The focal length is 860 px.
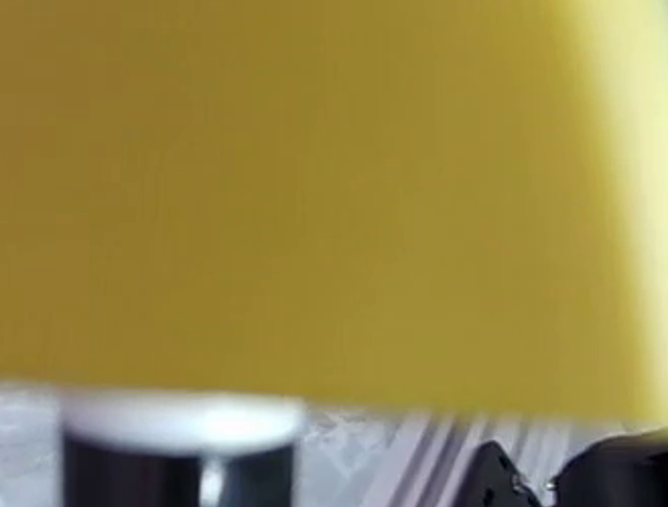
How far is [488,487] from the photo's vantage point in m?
0.493

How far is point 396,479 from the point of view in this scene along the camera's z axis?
0.447m

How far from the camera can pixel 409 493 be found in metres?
0.450

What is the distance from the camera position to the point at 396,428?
0.466 metres

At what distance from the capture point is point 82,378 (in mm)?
30

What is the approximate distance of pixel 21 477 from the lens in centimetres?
29.1

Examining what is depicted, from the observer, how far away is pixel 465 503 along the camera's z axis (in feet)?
1.553
